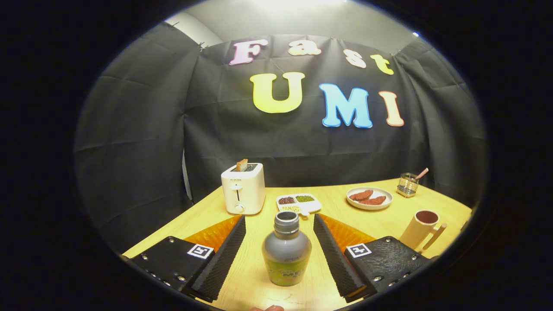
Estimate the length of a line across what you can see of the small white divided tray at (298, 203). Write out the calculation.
Physical size ≈ 16.3 cm
Edges: (277, 206), (321, 203)
Size in the image = √((321 − 277)² + (206 − 203)²) = 44 px
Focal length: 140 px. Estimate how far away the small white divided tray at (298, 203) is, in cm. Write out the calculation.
Depth = focal length × physical size ÷ size in the image = 140 × 16.3 ÷ 44 = 51.9 cm
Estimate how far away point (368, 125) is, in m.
0.717
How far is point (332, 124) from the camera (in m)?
0.719
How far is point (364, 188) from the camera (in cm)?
54.8
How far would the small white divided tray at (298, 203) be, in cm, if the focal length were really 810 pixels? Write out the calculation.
Depth = focal length × physical size ÷ size in the image = 810 × 16.3 ÷ 44 = 300.1 cm
